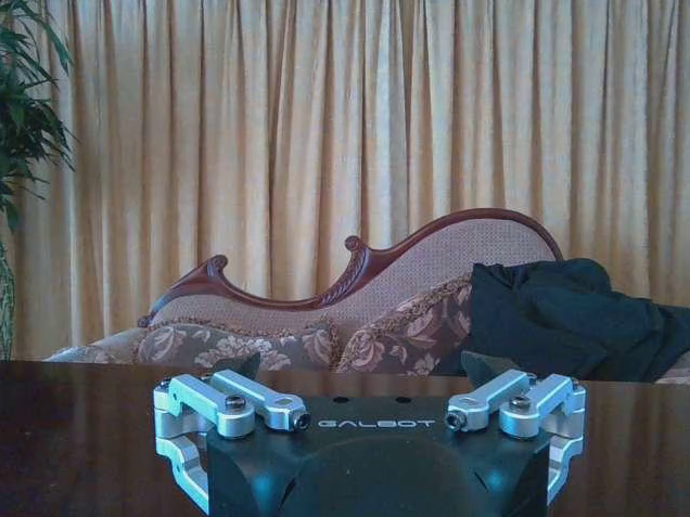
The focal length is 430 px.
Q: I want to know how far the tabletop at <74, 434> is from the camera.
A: 33.8 centimeters
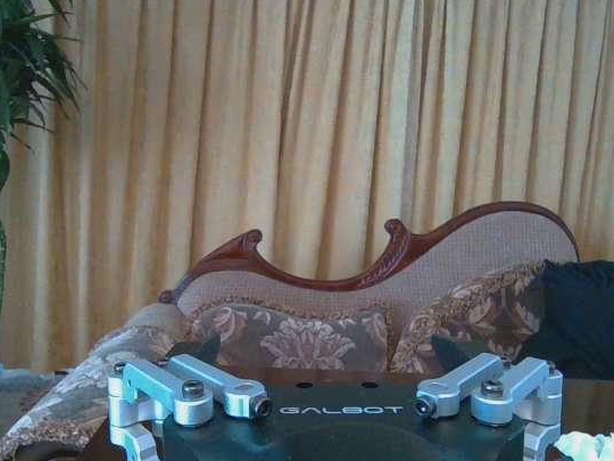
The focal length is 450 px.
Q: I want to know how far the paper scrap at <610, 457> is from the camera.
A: 38.2 centimeters
